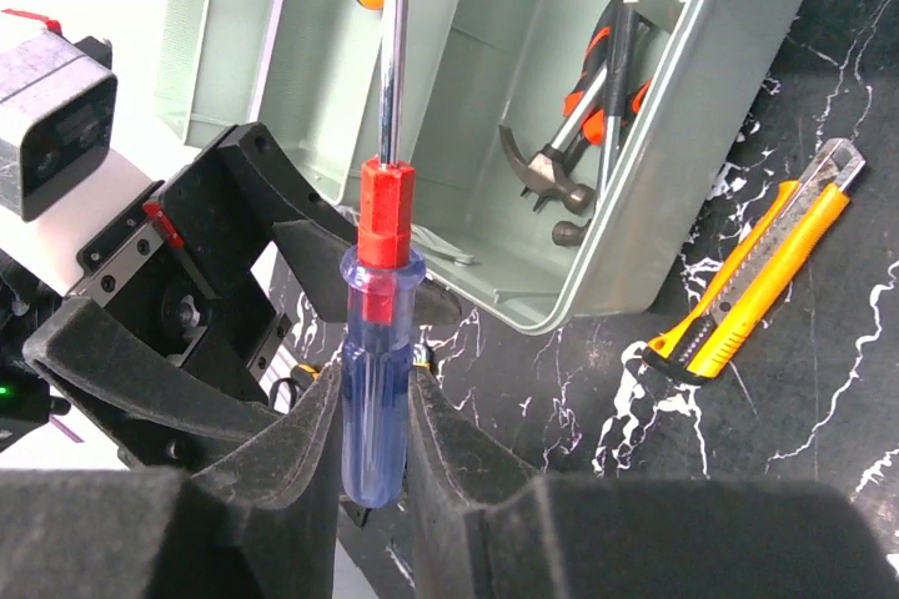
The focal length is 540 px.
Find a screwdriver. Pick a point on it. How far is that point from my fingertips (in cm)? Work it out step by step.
Where the fingertips would meet: at (354, 369), depth ≈ 14.9 cm
Screwdriver: at (383, 267), depth ≈ 12.4 cm
Ahead = object depth − fingertip depth = 12.4 − 14.9 = -2.5 cm
Right of the fingertips ≈ 0.8 cm
Down from the fingertips ≈ -2.6 cm
Total distance = √(ahead² + right² + down²) = √((-2.5)² + 0.8² + (-2.6)²) = 3.7 cm
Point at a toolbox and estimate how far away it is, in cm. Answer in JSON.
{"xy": [270, 61], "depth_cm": 40.5}
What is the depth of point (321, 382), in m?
0.12
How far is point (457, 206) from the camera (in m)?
0.45
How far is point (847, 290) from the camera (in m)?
0.26
